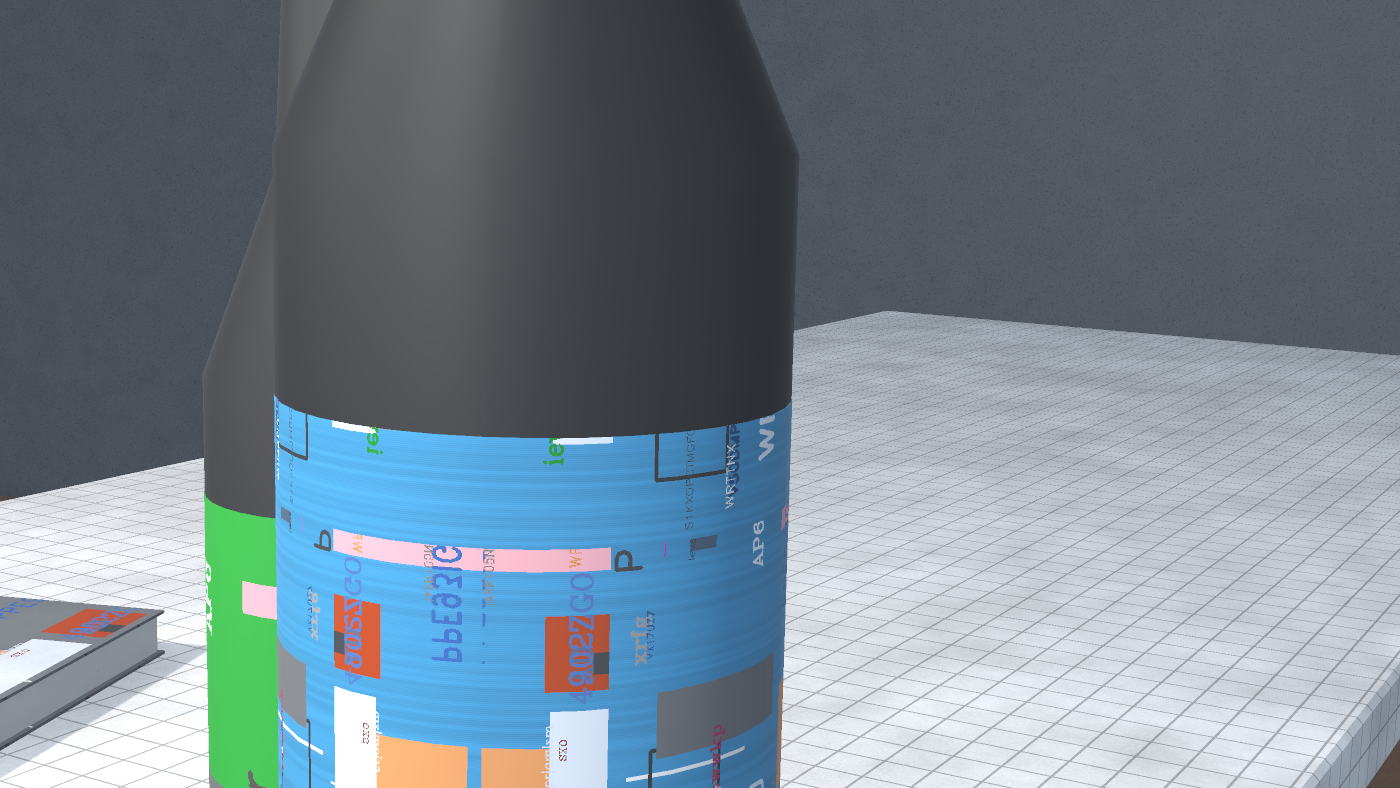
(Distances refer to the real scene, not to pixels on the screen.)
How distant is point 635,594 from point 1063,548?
603mm

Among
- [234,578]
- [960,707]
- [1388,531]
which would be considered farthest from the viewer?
[1388,531]

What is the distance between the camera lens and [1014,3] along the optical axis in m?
3.51

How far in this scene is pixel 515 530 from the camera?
0.25 m

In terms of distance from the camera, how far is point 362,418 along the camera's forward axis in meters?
0.26

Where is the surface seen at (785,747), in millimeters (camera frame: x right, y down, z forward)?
(26, 106, 577)

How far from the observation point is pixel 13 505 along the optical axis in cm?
86.9

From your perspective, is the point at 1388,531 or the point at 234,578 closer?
the point at 234,578

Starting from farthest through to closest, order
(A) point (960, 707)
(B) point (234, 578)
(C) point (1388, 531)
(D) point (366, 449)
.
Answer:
(C) point (1388, 531) → (A) point (960, 707) → (B) point (234, 578) → (D) point (366, 449)

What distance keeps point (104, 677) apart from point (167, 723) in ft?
0.15

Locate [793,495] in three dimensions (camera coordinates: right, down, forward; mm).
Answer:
(45, 49, 929)

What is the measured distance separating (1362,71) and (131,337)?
2628 millimetres

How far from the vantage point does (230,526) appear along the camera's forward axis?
36.1cm

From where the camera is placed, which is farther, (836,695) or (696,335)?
(836,695)

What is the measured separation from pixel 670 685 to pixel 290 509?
0.193 ft

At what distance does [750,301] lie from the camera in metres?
0.26

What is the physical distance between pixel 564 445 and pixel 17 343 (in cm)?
443.6

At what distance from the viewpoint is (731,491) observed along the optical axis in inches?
10.43

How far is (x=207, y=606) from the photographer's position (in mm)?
374

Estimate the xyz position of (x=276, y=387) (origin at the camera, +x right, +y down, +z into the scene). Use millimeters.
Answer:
(-60, -1, 276)

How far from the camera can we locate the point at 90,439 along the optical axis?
14.357 ft

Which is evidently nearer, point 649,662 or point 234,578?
point 649,662

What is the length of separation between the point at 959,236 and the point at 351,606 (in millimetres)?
3402
